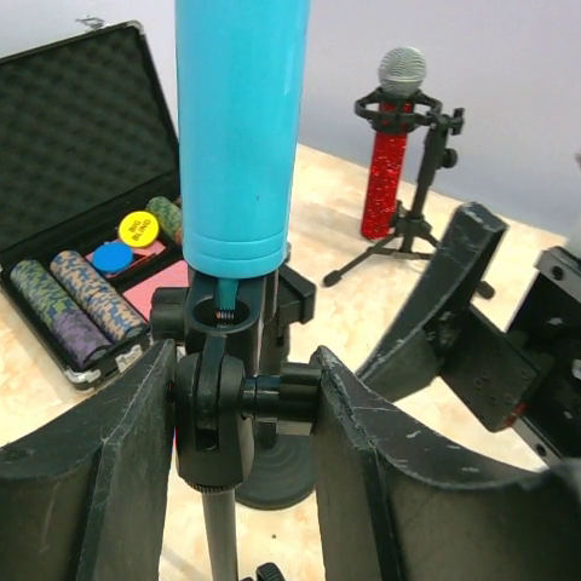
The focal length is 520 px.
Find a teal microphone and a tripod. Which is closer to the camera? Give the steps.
Teal microphone: at (240, 36), depth ≈ 11.7 cm
Tripod: at (410, 229), depth ≈ 62.6 cm
Compare the depths: 11.7 < 62.6
Answer: teal microphone
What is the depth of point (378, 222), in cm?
67.5
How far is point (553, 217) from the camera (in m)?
0.758
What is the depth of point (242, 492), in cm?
45.1
